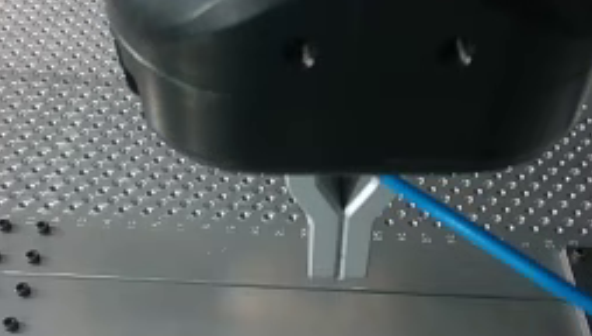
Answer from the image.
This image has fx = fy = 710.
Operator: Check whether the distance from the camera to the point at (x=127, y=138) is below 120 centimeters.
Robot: yes
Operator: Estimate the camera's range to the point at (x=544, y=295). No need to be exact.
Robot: 54 centimeters
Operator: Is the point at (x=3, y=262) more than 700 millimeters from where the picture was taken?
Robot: no
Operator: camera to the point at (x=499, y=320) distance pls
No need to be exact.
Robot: 52 centimeters
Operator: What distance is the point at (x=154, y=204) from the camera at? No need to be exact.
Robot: 58 centimeters
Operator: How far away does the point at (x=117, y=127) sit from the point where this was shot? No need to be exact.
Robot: 65 centimeters
